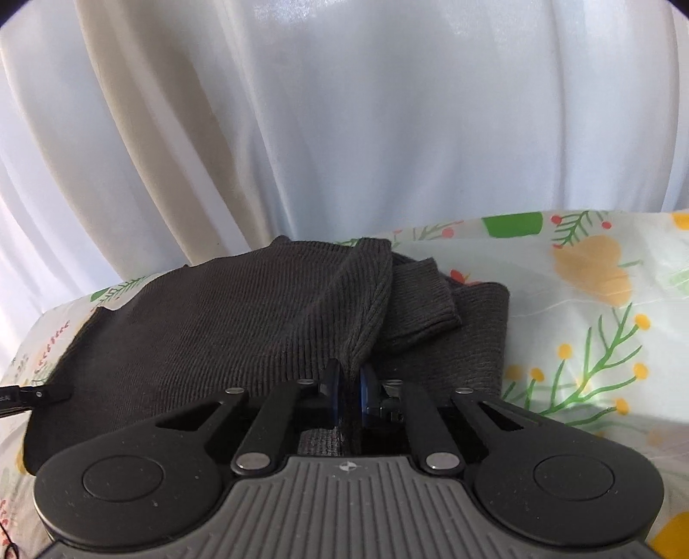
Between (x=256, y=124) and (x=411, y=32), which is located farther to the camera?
(x=256, y=124)

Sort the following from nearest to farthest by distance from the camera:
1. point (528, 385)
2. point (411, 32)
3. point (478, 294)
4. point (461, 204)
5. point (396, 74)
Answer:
point (528, 385)
point (478, 294)
point (411, 32)
point (396, 74)
point (461, 204)

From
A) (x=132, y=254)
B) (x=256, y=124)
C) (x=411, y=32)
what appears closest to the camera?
(x=411, y=32)

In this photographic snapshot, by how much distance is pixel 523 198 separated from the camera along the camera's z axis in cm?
31.6

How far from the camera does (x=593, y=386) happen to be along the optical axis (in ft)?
0.44

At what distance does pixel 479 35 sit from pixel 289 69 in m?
0.18

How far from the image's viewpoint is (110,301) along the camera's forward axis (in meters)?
0.38

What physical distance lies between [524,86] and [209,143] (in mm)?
332

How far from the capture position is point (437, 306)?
184 millimetres

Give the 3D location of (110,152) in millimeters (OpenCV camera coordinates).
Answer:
(-303, -178, 297)

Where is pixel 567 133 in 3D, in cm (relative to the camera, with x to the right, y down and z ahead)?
(22.7, -16.5, 24.7)

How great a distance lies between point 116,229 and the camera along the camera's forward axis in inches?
14.87

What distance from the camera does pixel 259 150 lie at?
308 millimetres

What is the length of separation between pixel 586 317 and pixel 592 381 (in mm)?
46

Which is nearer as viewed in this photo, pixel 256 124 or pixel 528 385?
pixel 528 385

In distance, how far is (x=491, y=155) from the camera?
0.956 ft

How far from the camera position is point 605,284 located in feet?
0.57

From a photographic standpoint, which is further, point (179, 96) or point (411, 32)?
point (179, 96)

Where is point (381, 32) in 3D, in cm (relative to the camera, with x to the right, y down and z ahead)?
(2.9, -23.2, 21.7)

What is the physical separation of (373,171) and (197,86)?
214 millimetres

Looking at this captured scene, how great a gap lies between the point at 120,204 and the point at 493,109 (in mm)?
471

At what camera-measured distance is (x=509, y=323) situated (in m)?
0.18

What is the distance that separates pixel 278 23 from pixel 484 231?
269mm
